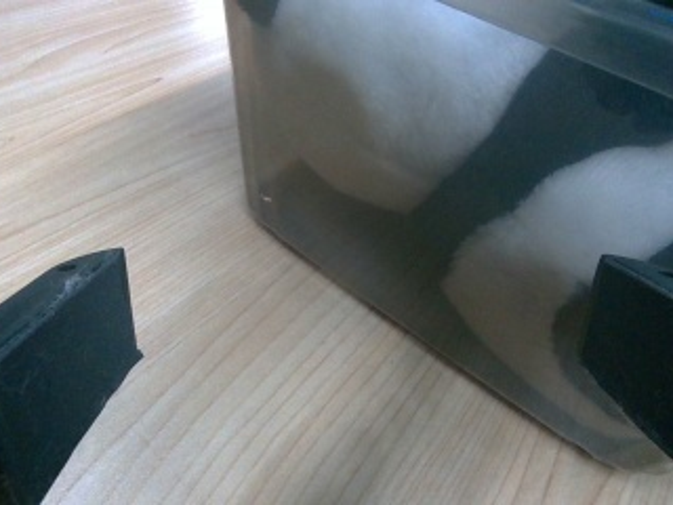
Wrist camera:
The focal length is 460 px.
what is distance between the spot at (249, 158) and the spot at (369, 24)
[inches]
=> roughly 3.3 in
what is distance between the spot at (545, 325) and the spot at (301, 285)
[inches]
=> roughly 3.8 in
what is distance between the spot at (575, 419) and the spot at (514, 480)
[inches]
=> roughly 1.1 in
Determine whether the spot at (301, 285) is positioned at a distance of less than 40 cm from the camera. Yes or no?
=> yes
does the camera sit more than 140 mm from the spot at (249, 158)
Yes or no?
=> yes
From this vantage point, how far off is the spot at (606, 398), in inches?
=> roughly 5.1 in
